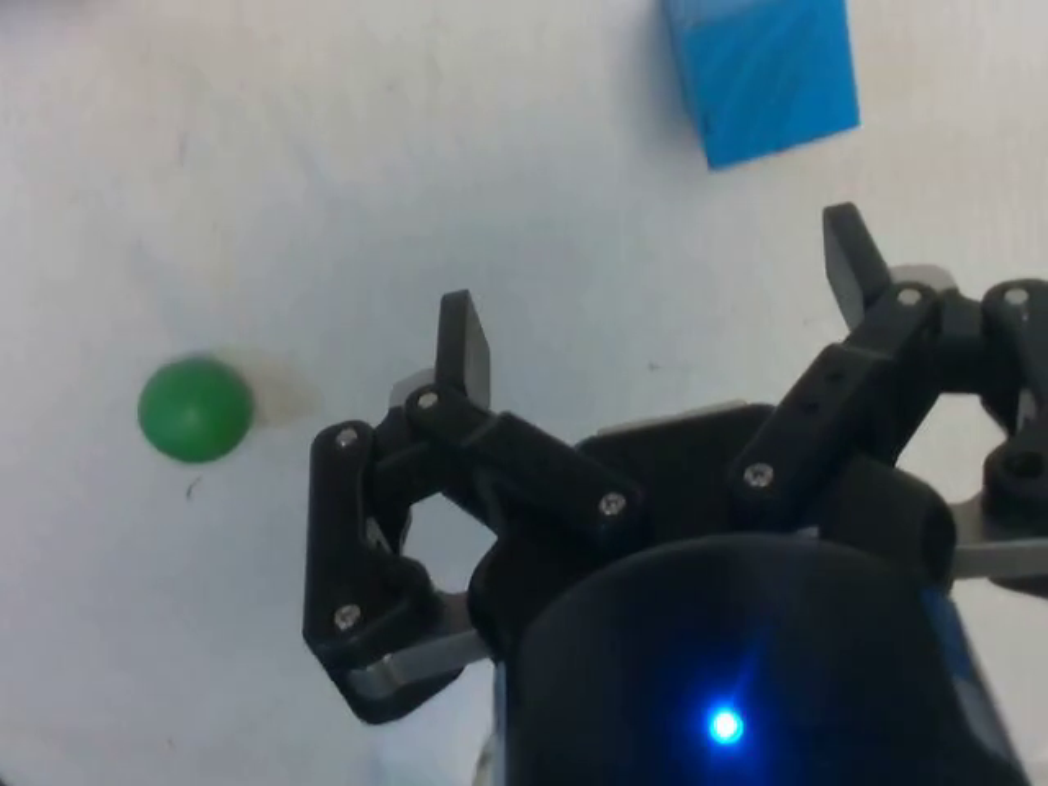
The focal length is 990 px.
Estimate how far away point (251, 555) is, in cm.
51.2
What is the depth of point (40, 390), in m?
0.442
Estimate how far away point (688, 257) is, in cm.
40.9
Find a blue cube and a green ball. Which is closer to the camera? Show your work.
Blue cube: pixel (765, 69), depth ≈ 30.9 cm
Green ball: pixel (194, 405), depth ≈ 40.5 cm
Comparison: 30.9 < 40.5
Closer: blue cube
